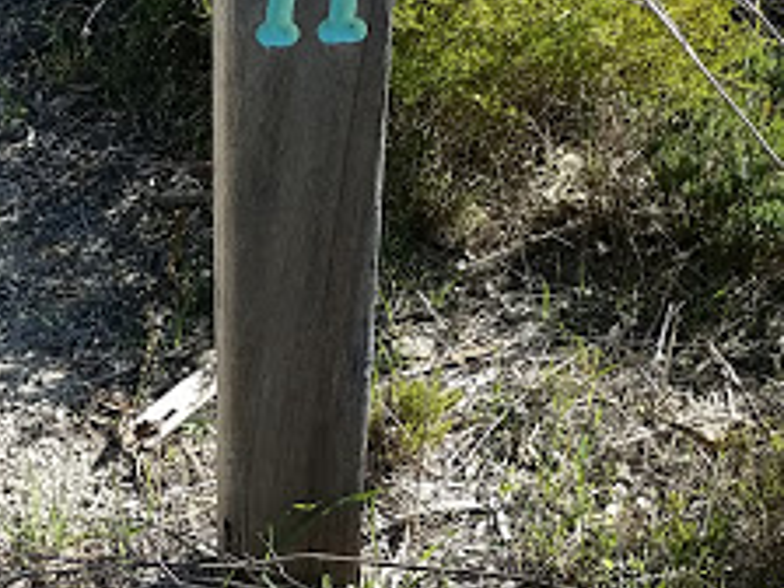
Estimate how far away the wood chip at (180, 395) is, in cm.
305.0
